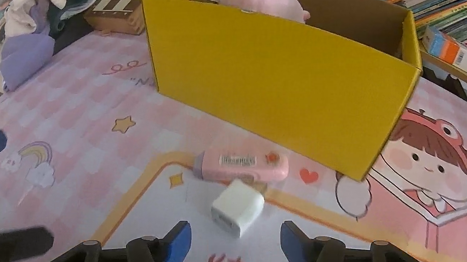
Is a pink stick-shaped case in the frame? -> yes
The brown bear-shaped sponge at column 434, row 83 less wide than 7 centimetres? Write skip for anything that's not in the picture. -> skip
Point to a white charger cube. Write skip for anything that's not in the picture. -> column 238, row 212
